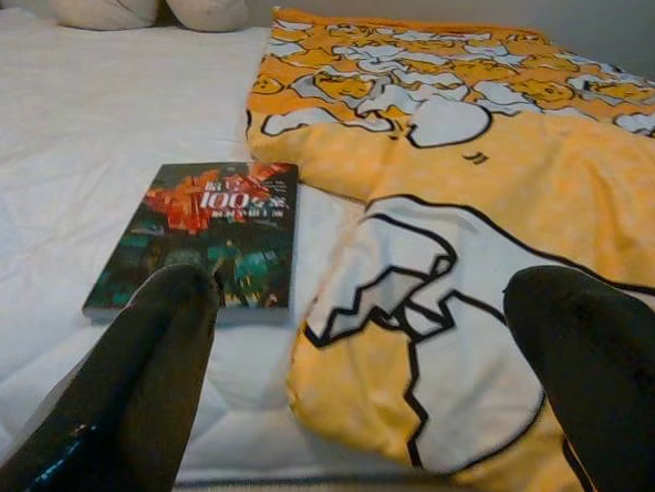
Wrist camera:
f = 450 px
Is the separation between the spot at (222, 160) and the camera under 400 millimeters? No.
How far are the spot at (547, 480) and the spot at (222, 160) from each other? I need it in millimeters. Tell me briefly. Approximately 421 millimeters.
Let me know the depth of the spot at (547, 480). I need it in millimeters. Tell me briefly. About 277 millimeters.
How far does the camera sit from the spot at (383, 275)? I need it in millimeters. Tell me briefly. About 319 millimeters.
